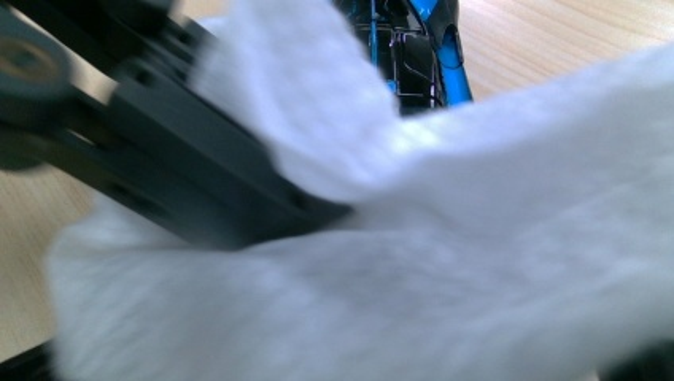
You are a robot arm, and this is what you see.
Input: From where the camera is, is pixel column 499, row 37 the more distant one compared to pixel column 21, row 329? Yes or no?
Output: yes
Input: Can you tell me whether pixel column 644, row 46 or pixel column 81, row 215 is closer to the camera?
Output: pixel column 81, row 215
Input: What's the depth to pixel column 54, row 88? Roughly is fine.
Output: about 38 millimeters
